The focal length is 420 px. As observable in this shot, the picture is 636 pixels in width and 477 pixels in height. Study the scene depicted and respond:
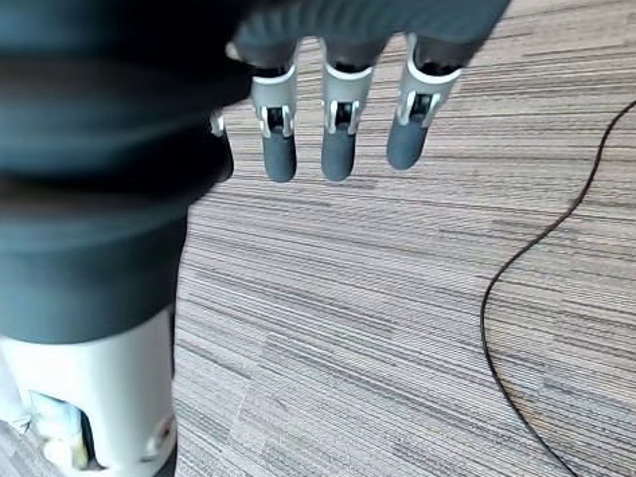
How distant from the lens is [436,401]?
0.627 meters

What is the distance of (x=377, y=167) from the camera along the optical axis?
0.833 metres

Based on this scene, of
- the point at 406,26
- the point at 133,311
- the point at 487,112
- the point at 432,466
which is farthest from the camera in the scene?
the point at 487,112

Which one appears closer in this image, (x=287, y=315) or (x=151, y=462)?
(x=151, y=462)

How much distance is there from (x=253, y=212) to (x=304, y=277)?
21.5cm

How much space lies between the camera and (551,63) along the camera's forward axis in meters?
0.752

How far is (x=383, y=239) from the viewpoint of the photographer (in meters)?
0.764

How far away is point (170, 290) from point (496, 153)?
748mm

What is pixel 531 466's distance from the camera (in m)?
0.554

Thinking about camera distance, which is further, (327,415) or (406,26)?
(327,415)

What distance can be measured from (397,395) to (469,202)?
1.065ft

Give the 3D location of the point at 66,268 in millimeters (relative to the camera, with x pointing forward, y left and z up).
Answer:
(49, 31, -4)

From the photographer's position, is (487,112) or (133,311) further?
(487,112)

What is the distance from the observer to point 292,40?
8.9cm

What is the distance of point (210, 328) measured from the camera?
85.2 centimetres

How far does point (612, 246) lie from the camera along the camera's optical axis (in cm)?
61.8

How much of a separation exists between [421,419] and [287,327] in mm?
272

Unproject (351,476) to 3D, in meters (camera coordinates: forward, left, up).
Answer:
(0.633, -0.050, -0.357)

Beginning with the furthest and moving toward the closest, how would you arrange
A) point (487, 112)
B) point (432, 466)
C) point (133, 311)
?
1. point (487, 112)
2. point (432, 466)
3. point (133, 311)

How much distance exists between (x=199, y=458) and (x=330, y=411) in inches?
10.96

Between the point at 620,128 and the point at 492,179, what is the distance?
17.0cm

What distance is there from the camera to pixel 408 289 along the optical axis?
709mm

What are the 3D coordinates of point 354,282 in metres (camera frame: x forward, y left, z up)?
(0.755, -0.062, -0.079)
